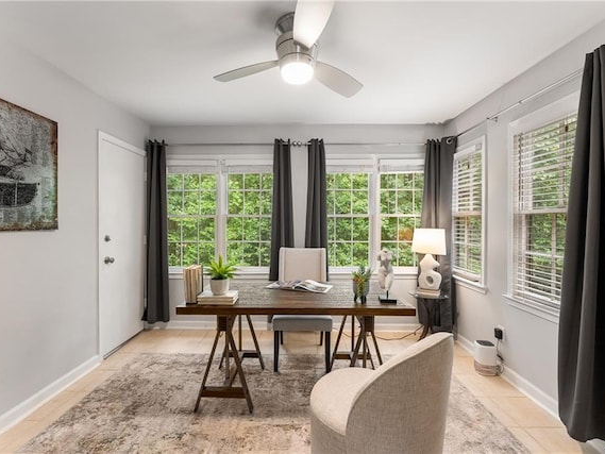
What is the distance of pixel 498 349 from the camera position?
305cm

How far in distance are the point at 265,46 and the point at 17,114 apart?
175 cm

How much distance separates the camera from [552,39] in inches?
88.5

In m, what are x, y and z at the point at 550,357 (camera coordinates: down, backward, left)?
(0.93, -2.43, -1.77)

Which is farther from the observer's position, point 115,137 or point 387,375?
point 115,137

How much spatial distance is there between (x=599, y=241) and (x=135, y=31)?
3040mm

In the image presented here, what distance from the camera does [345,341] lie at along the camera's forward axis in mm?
3798

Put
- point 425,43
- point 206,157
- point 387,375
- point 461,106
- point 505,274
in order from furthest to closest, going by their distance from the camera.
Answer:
point 206,157 → point 461,106 → point 505,274 → point 425,43 → point 387,375

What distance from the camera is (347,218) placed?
171 inches

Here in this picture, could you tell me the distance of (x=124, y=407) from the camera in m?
2.40

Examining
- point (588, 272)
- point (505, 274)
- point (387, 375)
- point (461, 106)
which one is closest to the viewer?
point (387, 375)

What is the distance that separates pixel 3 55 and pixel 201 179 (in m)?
2.31

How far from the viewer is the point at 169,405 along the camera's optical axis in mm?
2436

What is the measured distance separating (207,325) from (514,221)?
353 cm

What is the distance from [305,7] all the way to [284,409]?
2467 mm

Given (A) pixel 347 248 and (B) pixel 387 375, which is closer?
(B) pixel 387 375

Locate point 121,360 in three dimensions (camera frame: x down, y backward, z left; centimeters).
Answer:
(130, -322, 175)

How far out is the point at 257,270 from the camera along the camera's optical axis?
14.0ft

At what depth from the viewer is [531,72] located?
104 inches

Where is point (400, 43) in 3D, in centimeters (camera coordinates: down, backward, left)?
(-124, -227, -66)

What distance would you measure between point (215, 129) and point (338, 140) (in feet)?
5.15

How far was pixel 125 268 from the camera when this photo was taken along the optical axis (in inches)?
146

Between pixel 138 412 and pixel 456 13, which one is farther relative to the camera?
pixel 138 412
